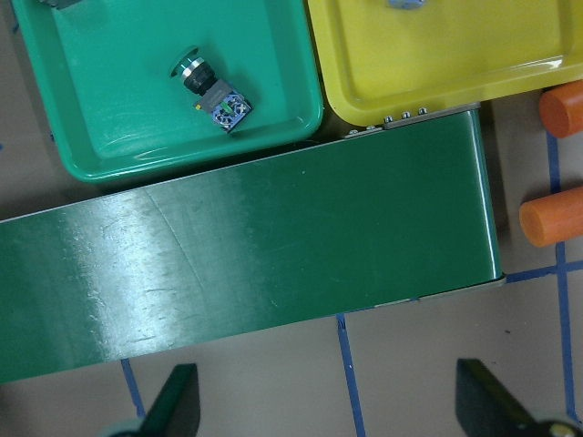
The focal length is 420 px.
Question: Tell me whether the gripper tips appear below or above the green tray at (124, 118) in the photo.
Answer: below

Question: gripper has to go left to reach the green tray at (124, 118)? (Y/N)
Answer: Y

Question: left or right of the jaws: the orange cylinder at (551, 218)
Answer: right

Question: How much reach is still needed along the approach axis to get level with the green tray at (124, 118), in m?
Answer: 0.271 meters

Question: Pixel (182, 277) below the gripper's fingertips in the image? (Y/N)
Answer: N

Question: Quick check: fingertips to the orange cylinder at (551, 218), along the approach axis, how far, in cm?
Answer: 24.3 centimeters

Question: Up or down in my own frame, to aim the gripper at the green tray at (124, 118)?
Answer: up

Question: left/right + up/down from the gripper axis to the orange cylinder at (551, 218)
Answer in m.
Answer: right: 0.230 meters, up: 0.031 meters

